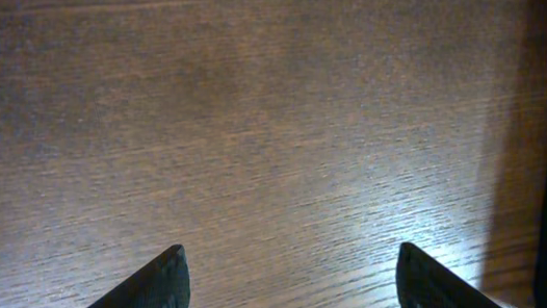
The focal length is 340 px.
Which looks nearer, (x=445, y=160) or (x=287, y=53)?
(x=287, y=53)

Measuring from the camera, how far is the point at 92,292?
0.151m

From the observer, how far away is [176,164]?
0.142 meters

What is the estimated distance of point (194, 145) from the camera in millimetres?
141

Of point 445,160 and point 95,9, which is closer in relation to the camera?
point 95,9

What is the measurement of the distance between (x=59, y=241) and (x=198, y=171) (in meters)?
0.063

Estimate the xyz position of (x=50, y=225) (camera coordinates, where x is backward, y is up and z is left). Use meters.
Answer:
(-0.142, -0.029, 0.089)

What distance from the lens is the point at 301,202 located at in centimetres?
15.3

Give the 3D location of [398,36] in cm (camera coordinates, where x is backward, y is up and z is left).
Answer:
(-14.0, 5.0, -5.4)

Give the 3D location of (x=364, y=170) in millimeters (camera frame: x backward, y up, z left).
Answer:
(-153, -7, -42)

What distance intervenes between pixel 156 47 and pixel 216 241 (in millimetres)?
85

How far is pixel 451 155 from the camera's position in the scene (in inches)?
6.16

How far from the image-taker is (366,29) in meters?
0.137

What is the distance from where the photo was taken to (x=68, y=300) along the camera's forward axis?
0.151 metres

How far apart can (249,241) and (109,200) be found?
0.061 m

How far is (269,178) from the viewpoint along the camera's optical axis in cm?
14.8

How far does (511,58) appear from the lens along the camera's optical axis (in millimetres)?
148

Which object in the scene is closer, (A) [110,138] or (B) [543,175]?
(A) [110,138]

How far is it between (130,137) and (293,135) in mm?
66

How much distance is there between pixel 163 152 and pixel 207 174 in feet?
0.064

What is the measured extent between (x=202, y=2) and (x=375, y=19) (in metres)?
0.070
